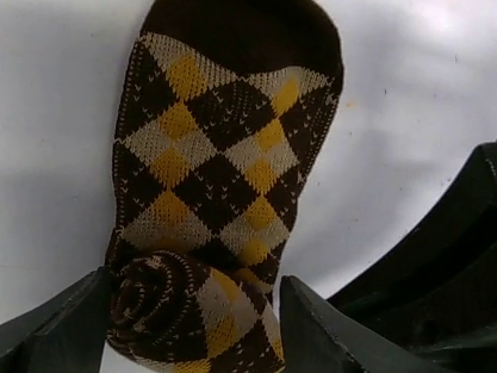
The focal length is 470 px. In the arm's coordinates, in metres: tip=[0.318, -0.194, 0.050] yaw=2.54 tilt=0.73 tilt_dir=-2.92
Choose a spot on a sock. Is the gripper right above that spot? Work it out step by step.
Sock: pixel (234, 76)
Going straight down, the gripper lands at: (182, 273)
Offset right in the image ≈ 0.029 m
Offset up in the image ≈ 0.061 m
Image right, in the arm's axes = (cos(yaw), sin(yaw)) = (cos(2.54), sin(2.54)) = (-0.824, 0.566)
Image up, in the arm's axes = (-sin(yaw), cos(yaw)) = (-0.566, -0.824)
Move = offset right * image right + offset up * image up = 0.029 * (-0.824, 0.566) + 0.061 * (-0.566, -0.824) = (-0.058, -0.034) m
New position = tip + move = (0.318, -0.194) + (-0.058, -0.034) = (0.260, -0.228) m
Distance to move = sqrt((-0.058)^2 + (-0.034)^2) = 0.067 m
Lined up (within 0.02 m)? 0.067 >= 0.02, so no
